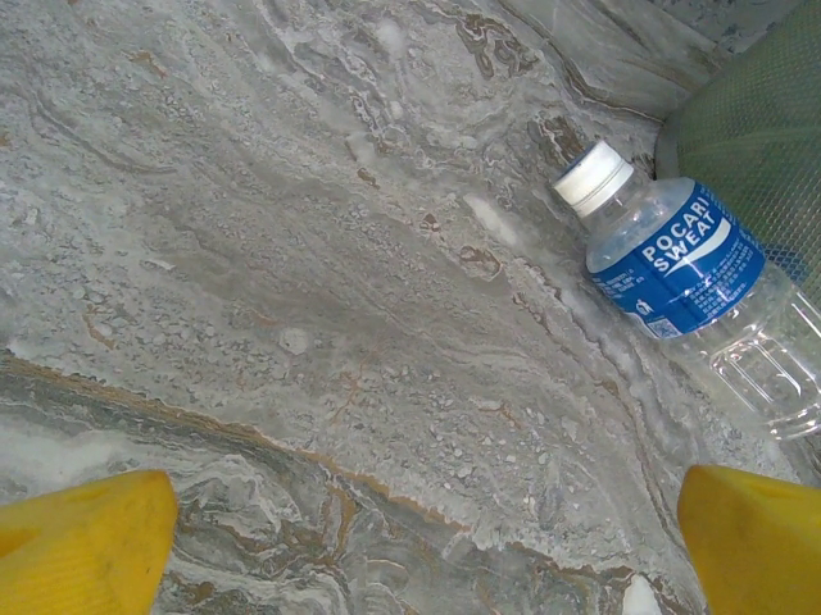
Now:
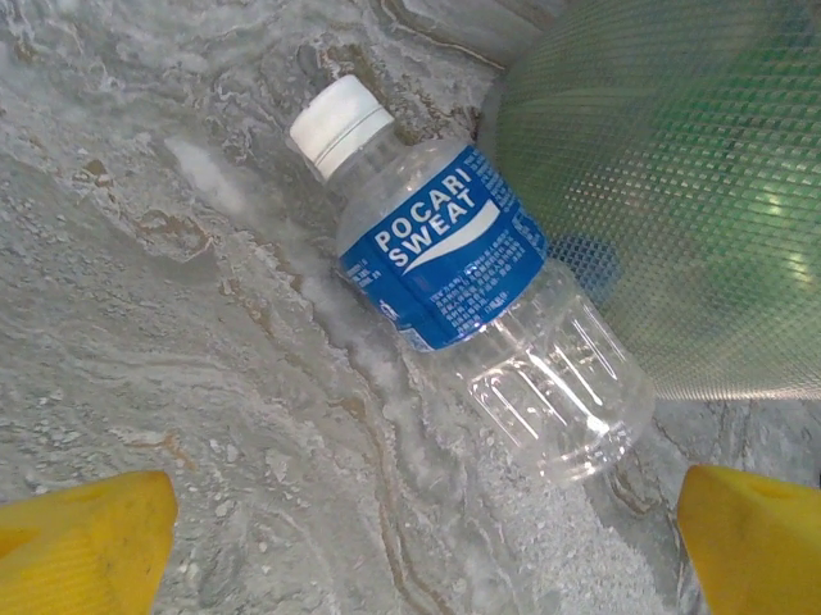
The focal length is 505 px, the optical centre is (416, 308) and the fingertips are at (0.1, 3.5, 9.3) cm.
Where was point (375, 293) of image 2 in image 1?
[634, 295]
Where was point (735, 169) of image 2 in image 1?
out of view
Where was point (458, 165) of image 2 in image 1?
[698, 195]
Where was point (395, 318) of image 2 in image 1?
[648, 313]
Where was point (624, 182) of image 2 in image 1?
[803, 202]
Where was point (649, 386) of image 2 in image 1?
out of view
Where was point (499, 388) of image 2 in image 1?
[737, 360]
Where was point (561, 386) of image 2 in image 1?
[792, 354]
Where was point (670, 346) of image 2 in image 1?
out of view
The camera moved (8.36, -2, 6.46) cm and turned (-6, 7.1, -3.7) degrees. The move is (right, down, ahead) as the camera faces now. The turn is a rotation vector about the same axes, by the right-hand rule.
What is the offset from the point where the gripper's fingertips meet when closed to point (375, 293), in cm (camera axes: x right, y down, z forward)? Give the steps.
Match in image 1: (634, 295)
Lens distortion: small
Corrected for the turn = (634, 295) rotated by (6, -7.1, 3.7) degrees = (566, 255)
Parallax in x = 566 - 375 = 191 px
Pixels from centre = 566 - 416 = 150 px
Depth = (focal length × move right - pixels from centre × move ahead) / parallax = (505 × 8.36 - 150 × 6.46) / 191 = (4221.8 - 969) / 191 = 3252.8 / 191 = 17.0 cm
Right of the camera = (x - centre x) × depth / focal length = (375 - 416) × 17.0 / 505 = -1.4 cm
Down from the camera = (y - centre y) × depth / focal length = (293 - 308) × 17.0 / 505 = -0.5 cm
From the fingertips = (right, down, depth) - fingertips = (-1.4, -0.5, 17.0) - (0.1, 3.5, 9.3) = (-1.5, -4.0, 7.7) cm
Between the fingers? no
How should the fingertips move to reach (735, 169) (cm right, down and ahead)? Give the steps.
Match in image 1: out of view, so can't triangulate
Depth ≈ 14.3 cm
Right of the camera ≈ 9.2 cm
Down from the camera ≈ -4.0 cm
From the fingertips = (right, down, depth) - fingertips = (9.2, -4.0, 14.3) - (0.1, 3.5, 9.3) = (9.1, -7.5, 5.0) cm
Between the fingers? no
